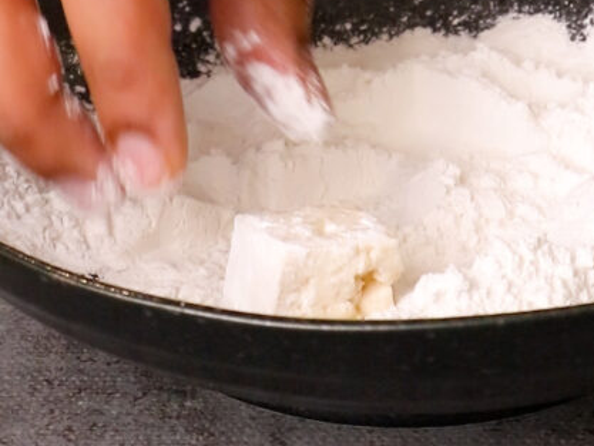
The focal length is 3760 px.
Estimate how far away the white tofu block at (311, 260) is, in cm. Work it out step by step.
Opposite edges: (226, 262), (401, 269)
True size ~ 3.0 cm
Size in pixels = sqrt((401 - 226)**2 + (269 - 262)**2) = 175 px
Depth = focal length * true size / size in pixels = 3760 * 3.0 / 175 = 64.5 cm
